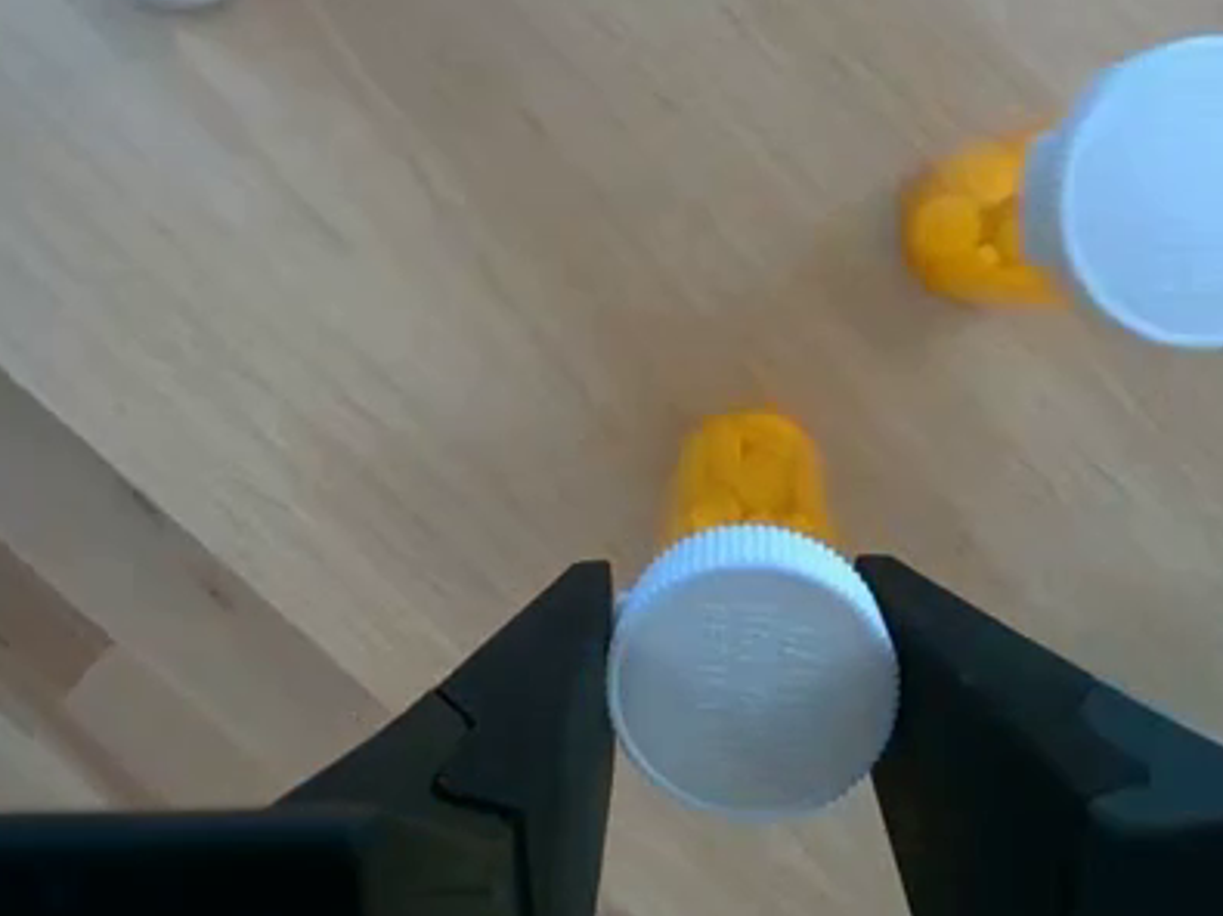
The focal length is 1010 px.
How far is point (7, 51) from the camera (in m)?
0.14
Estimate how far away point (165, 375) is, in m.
0.15
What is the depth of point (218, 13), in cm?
13.8
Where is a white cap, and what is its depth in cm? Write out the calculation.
Position in the image: (747, 657)
Opposite edges: (752, 527), (752, 818)
Apparent size = 818 - 527 = 291 px
True size ≈ 2.6 cm
Distance from the camera = focal length × true size / apparent size = 1010 × 2.6 / 291 = 9.0 cm
